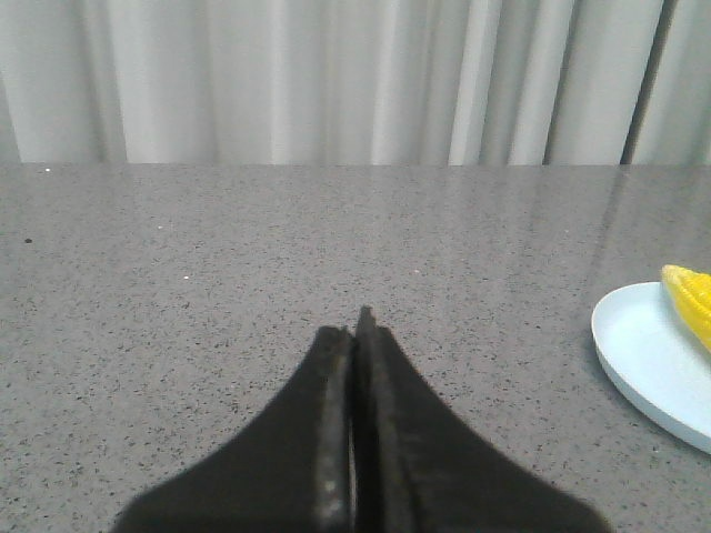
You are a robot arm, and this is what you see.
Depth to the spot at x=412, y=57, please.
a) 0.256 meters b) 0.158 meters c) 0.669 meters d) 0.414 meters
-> c
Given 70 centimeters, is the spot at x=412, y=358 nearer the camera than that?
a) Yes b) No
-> a
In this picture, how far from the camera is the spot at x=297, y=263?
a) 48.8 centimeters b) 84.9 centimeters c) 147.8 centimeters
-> a
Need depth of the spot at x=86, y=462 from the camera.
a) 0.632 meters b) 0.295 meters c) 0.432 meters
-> b
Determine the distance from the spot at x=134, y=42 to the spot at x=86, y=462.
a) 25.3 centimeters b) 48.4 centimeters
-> b
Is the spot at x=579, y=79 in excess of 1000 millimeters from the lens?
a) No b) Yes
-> a
